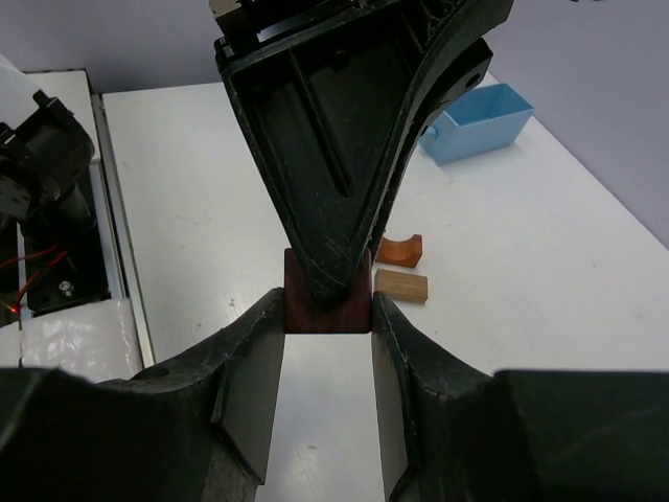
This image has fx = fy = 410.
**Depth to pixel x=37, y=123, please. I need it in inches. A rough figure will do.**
Approximately 13 in.

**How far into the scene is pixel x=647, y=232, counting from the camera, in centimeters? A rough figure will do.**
Estimated at 62 cm.

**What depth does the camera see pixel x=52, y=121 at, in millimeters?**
345 mm or so.

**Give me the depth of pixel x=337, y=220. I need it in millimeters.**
137 mm.

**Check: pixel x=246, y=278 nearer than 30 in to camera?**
Yes.

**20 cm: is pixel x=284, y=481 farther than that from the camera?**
Yes.

